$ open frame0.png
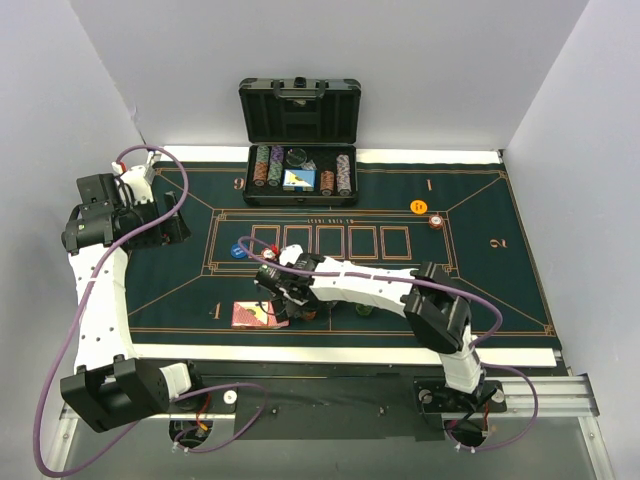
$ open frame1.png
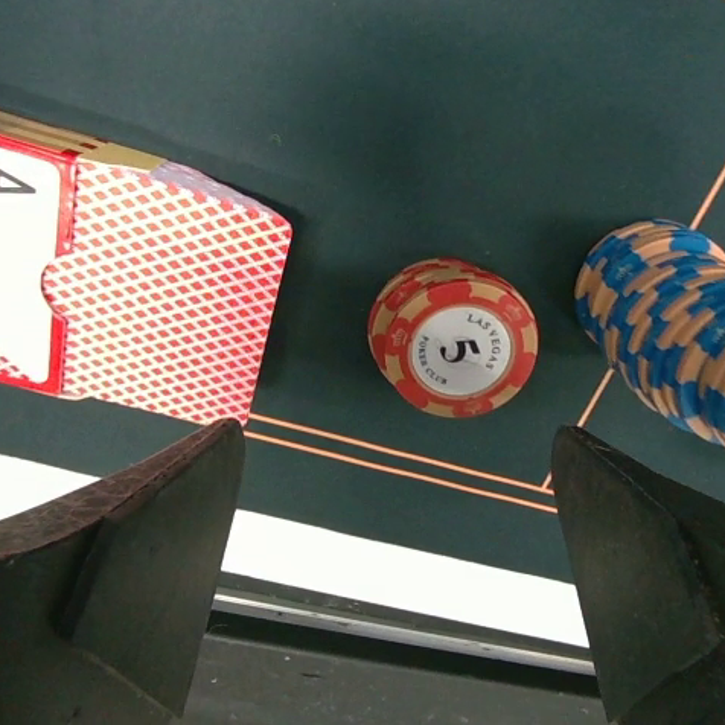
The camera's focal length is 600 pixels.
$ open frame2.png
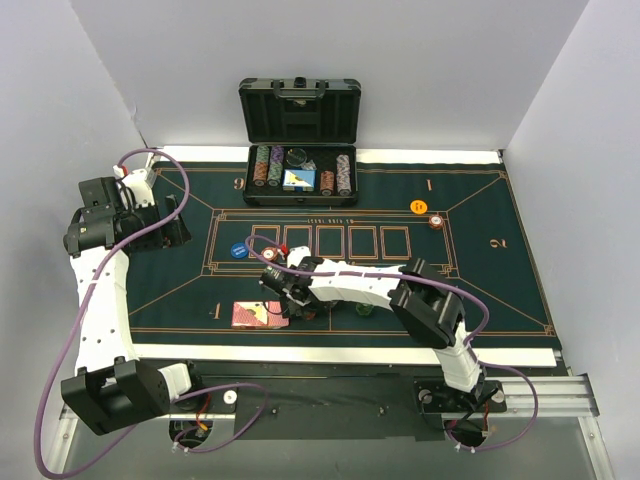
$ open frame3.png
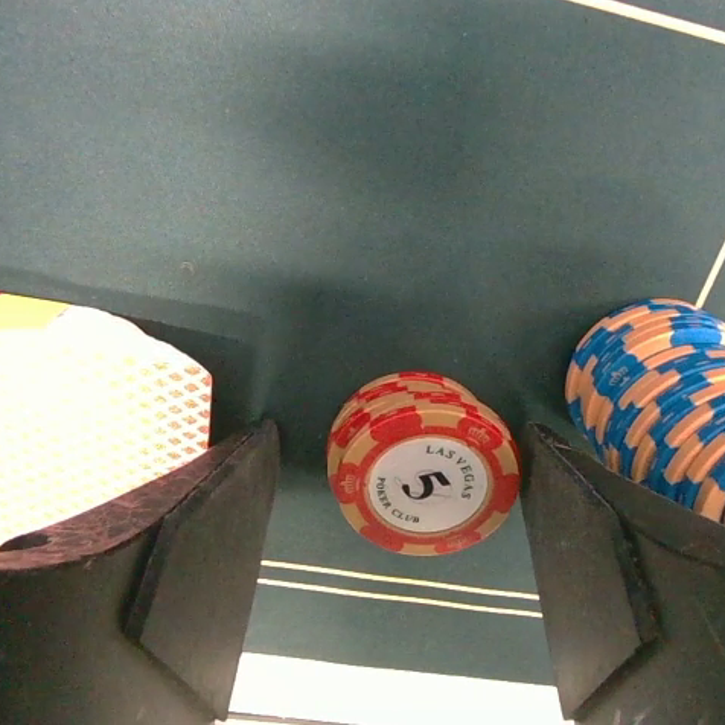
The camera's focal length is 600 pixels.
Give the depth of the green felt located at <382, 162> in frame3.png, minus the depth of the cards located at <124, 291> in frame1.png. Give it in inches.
-1.1 inches

